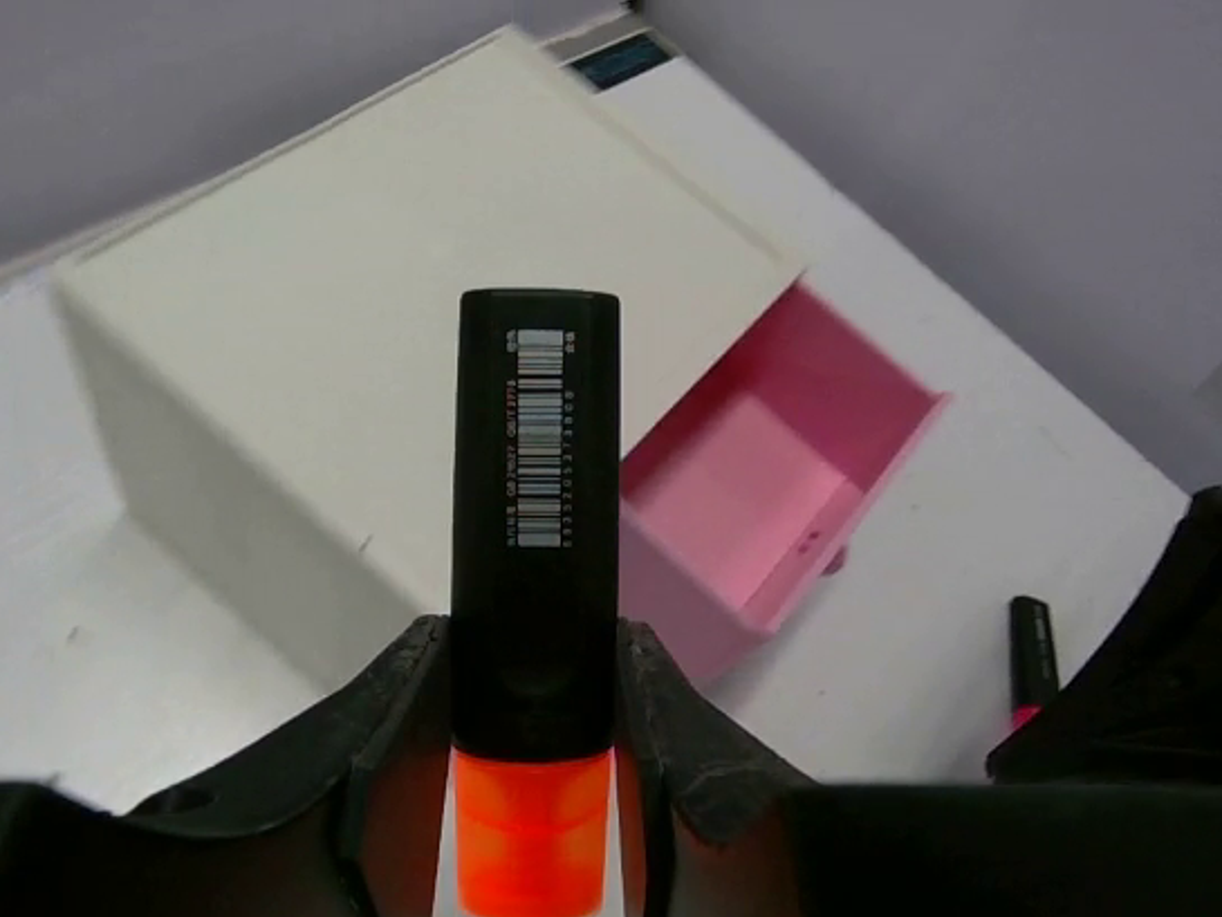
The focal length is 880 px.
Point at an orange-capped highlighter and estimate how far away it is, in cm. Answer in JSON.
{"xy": [534, 454], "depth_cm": 13.1}
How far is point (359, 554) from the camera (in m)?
0.26
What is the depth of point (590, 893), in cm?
14.6
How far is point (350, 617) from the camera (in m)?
0.30
